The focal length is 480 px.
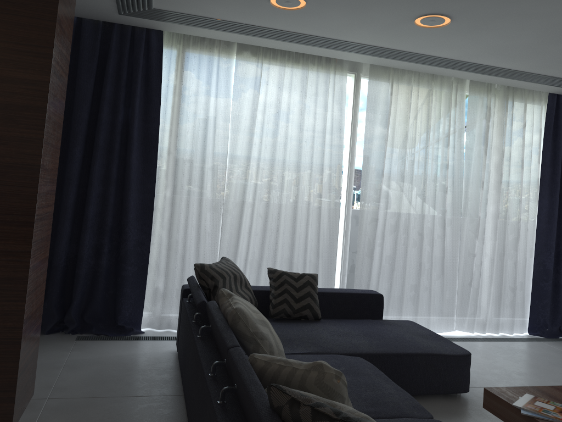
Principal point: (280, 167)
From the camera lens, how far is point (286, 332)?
3.21 meters

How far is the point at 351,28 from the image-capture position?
12.2 ft

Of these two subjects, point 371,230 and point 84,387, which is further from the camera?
point 371,230

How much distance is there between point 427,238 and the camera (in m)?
4.80

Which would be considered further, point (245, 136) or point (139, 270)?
point (245, 136)

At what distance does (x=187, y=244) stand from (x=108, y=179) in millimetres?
864

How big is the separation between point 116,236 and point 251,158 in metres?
1.32

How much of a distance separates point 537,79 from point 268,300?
333 cm

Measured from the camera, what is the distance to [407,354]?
10.2ft

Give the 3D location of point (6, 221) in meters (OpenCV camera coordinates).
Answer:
(-1.32, 0.26, 2.34)

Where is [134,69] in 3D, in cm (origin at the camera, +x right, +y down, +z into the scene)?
(-124, -83, 408)

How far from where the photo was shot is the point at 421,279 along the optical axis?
4.77 metres

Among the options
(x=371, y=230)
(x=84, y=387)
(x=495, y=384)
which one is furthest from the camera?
(x=371, y=230)

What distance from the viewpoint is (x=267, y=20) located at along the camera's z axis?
368cm

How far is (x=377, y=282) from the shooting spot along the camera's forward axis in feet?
15.1

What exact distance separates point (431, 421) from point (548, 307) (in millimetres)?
3623

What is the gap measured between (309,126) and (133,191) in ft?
5.58

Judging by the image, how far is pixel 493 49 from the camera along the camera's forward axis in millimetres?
3936

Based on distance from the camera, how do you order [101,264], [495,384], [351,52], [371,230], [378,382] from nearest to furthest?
1. [378,382]
2. [495,384]
3. [101,264]
4. [351,52]
5. [371,230]

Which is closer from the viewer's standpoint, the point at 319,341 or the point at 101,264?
the point at 319,341

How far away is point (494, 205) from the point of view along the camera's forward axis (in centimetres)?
498

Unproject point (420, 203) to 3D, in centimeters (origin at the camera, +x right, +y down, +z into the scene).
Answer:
(137, 35, 475)

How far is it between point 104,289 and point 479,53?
368 cm
